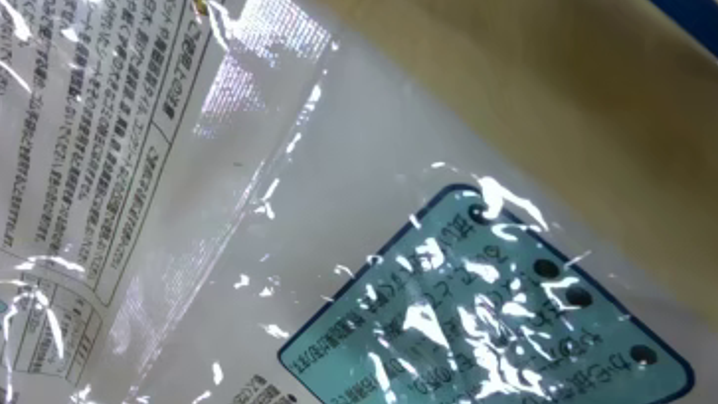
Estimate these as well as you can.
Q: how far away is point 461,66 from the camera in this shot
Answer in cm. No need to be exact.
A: Depth: 6 cm.
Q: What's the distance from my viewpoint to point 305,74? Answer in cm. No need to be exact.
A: Roughly 7 cm from the viewpoint.
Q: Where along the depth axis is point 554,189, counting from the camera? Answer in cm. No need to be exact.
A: The camera is 6 cm from point 554,189.
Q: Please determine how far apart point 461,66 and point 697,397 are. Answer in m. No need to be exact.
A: Roughly 0.04 m.
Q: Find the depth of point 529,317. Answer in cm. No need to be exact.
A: I'd say 7 cm.
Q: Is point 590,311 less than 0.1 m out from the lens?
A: yes
